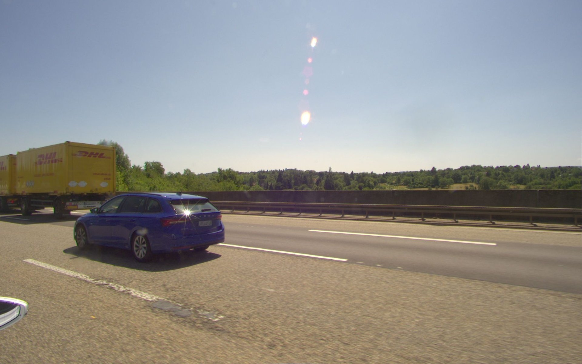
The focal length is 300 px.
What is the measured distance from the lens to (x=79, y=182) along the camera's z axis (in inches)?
636

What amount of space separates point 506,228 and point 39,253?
1513 centimetres

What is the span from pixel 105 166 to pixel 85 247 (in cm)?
1140

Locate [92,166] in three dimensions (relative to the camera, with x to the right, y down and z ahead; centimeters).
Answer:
(-1114, -115, 1672)

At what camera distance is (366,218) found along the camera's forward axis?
14.8 m

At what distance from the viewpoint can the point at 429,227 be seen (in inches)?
478

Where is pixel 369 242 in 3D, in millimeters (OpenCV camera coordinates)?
(2299, 1547, 8746)

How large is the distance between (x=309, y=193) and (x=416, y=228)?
7437 mm

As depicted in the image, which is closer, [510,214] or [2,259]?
[2,259]

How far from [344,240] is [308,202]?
9.11 meters

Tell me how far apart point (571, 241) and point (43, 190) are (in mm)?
24499

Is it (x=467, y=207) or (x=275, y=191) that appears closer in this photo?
(x=467, y=207)

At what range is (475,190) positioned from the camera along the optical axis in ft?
44.4

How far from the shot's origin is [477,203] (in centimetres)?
1349

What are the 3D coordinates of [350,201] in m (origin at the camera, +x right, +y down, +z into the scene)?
(3.34, 0.75, 16.71)

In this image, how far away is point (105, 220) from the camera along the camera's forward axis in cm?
710

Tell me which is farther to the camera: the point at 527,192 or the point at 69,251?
the point at 527,192

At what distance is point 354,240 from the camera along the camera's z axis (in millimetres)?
9227

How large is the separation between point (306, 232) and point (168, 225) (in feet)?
19.8

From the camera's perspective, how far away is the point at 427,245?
26.9 feet

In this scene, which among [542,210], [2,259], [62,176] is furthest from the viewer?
[62,176]

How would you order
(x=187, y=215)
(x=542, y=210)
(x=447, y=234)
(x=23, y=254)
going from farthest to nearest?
(x=542, y=210)
(x=447, y=234)
(x=23, y=254)
(x=187, y=215)

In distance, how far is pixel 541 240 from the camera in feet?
29.6
